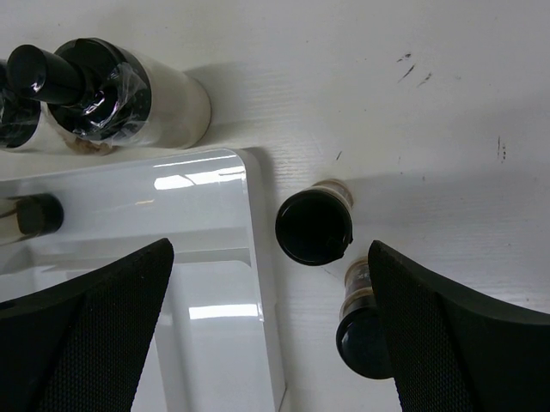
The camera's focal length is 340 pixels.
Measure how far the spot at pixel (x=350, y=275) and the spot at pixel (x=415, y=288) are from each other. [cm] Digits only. 17.2
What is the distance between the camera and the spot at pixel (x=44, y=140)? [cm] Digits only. 23.9
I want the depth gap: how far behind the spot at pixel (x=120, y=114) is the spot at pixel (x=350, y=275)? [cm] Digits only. 7.2
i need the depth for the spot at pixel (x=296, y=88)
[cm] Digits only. 27.2
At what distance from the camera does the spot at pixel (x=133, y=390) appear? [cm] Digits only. 11.1
